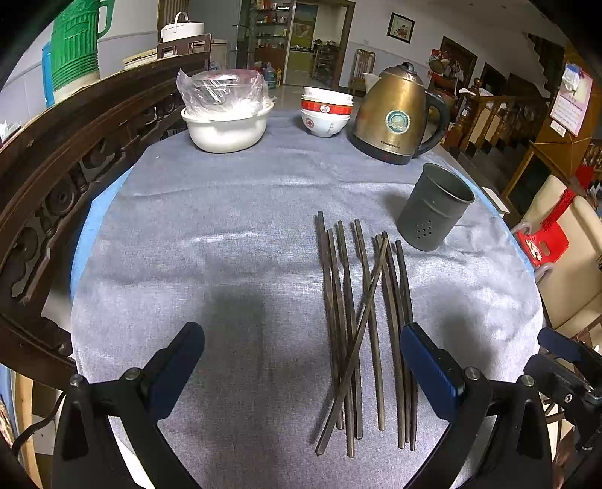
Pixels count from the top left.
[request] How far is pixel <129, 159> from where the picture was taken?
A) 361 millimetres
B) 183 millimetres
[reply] A)
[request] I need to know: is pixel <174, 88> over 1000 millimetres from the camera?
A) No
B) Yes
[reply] A)
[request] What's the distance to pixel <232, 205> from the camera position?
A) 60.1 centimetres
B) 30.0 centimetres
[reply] B)
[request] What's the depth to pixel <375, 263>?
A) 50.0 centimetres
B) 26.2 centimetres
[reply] B)
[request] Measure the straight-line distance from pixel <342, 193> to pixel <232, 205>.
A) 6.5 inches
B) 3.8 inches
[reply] A)
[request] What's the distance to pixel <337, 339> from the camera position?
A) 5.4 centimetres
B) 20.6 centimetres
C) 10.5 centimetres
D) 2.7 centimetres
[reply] B)
